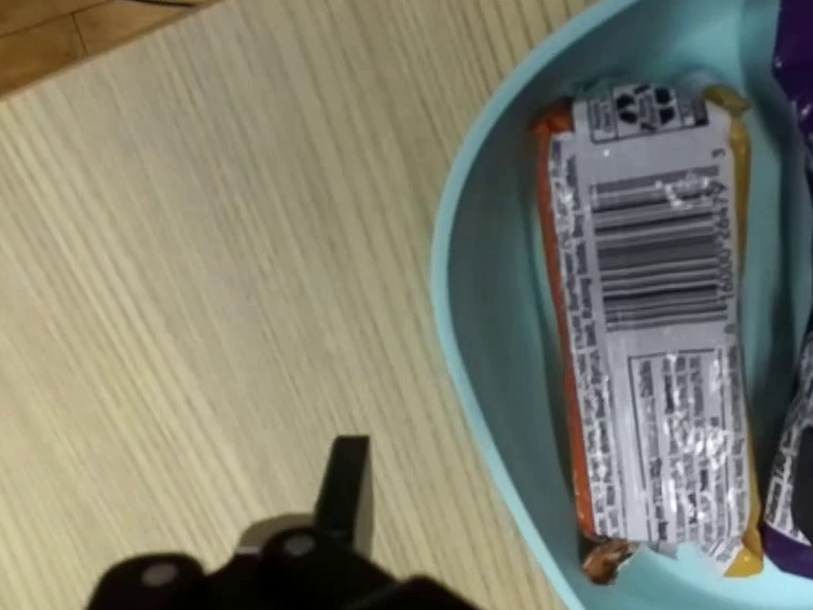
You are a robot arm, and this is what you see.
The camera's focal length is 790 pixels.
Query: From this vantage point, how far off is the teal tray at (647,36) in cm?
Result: It's about 16.5 cm away.
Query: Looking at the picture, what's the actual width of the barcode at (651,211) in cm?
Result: Probably around 2.4 cm.
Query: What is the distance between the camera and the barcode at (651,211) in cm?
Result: Depth: 15.8 cm.
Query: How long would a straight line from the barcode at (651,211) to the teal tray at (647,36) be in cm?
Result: That's roughly 3.9 cm.
